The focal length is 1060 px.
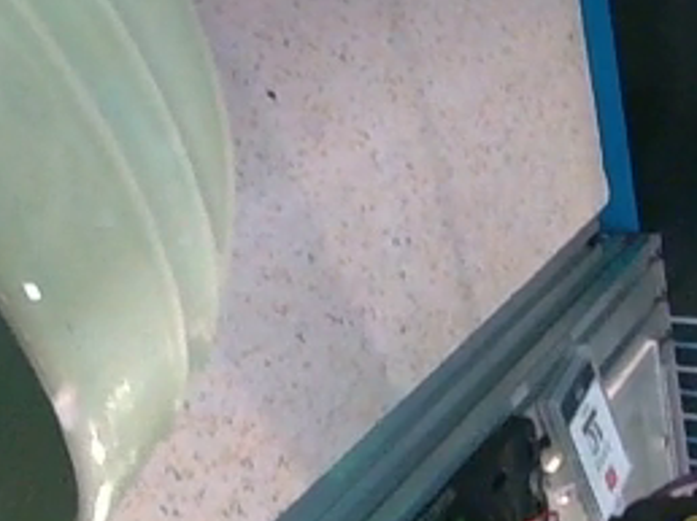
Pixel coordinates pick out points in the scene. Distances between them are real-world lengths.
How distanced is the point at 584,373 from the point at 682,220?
0.157 m

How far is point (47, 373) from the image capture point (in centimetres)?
10.8

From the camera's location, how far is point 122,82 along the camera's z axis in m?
0.112

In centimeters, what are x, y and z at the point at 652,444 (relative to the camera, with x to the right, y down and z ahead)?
(19.7, 11.9, 73.2)

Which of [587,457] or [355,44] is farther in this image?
[587,457]

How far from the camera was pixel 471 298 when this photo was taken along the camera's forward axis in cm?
52.8

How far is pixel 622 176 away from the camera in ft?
2.308

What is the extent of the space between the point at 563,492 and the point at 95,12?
534 mm

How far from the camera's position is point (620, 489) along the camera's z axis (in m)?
0.651

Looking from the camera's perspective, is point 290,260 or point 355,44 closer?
point 290,260

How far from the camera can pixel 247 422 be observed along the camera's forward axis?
1.284 feet

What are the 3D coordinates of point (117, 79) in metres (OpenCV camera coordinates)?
(-0.025, -0.020, 0.112)

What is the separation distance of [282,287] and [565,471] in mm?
265

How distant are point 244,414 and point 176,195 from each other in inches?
10.85

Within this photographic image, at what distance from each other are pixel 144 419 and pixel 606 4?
0.600 m

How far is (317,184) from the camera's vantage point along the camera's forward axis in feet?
1.382

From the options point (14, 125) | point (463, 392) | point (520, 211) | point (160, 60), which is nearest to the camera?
point (14, 125)

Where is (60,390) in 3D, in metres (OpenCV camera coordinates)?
(-0.031, 0.014, 0.110)

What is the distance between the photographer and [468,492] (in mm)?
518

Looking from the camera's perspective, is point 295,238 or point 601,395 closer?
point 295,238

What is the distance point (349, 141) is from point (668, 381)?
0.404 metres

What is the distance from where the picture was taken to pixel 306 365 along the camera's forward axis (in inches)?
16.53

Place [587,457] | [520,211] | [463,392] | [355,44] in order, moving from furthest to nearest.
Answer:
[587,457], [520,211], [463,392], [355,44]
